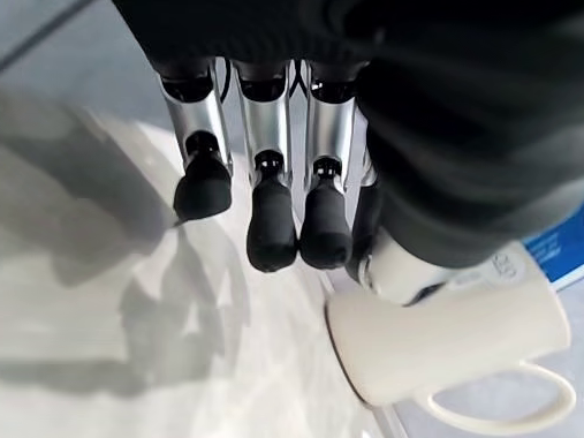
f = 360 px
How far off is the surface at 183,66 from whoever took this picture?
Looks like 10.7cm.
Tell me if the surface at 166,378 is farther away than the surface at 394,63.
Yep
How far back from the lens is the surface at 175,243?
Roughly 13.0cm from the viewpoint.
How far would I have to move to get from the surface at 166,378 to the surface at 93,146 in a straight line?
My estimate is 7.4cm.
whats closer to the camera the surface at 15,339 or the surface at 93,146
The nearer one is the surface at 15,339.
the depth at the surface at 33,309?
About 7.1cm.
